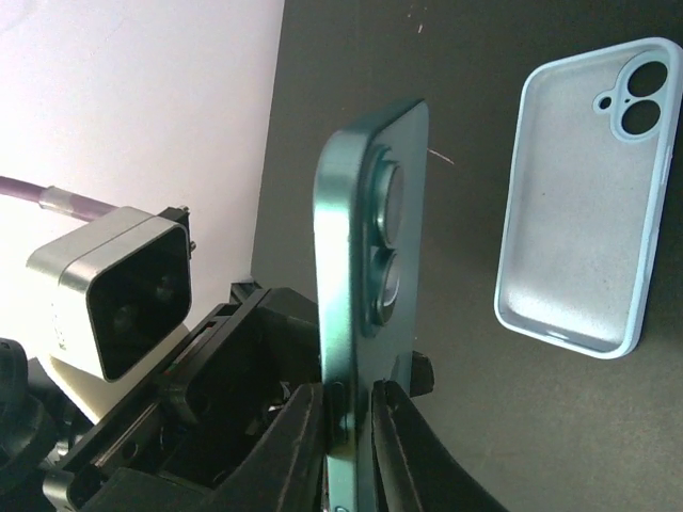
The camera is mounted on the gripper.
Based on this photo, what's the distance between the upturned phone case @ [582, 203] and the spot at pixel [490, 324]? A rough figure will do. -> 93 mm.
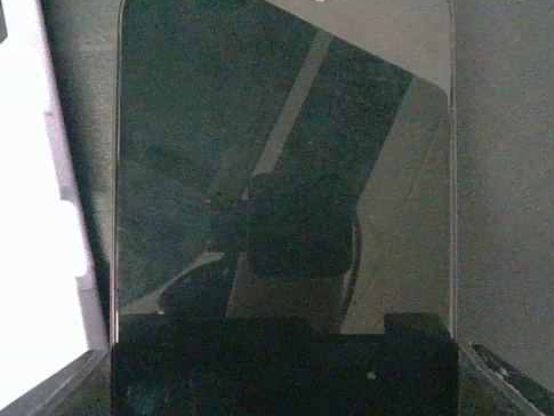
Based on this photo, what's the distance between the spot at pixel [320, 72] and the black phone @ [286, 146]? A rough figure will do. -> 17 mm.
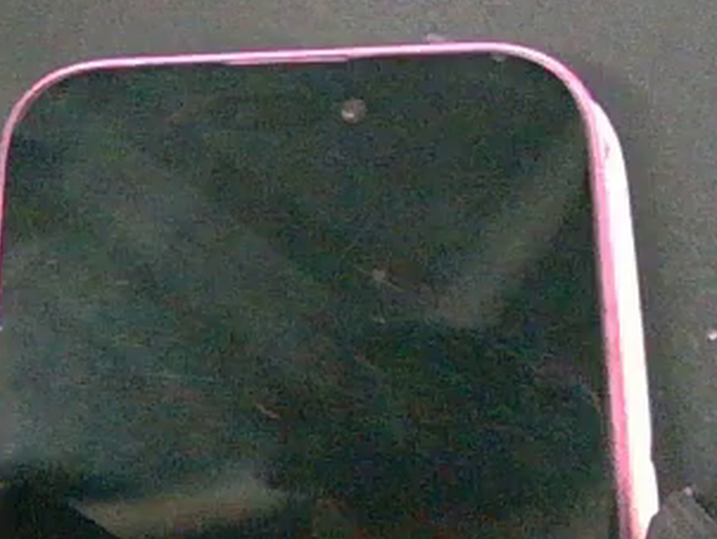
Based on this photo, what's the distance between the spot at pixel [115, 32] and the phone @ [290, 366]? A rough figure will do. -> 66 mm.
